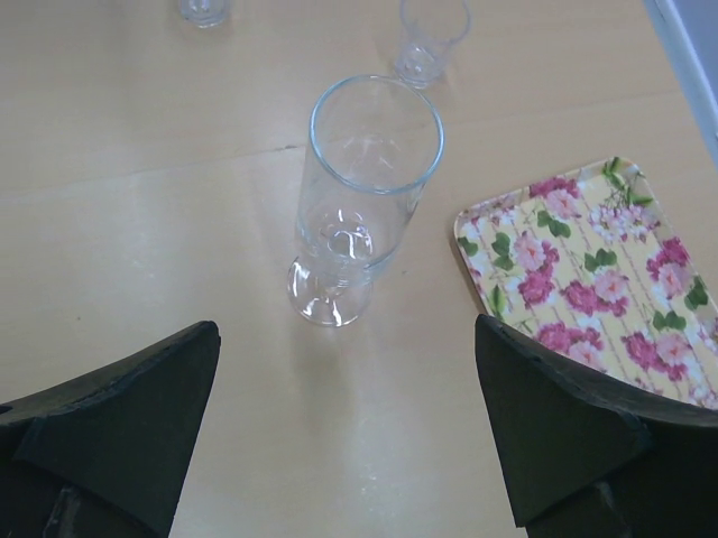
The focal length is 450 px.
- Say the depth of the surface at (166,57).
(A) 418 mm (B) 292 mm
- (A)
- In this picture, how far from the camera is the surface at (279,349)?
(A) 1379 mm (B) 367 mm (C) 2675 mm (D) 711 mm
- (B)
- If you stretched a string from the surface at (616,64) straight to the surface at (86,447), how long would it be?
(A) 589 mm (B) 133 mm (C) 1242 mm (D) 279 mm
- (A)
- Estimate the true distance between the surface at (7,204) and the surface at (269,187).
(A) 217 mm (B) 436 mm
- (A)
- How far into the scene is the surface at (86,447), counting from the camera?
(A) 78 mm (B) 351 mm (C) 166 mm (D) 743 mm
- (A)
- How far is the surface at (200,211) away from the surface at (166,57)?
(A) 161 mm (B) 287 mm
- (A)
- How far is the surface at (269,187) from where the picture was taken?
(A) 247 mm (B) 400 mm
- (B)
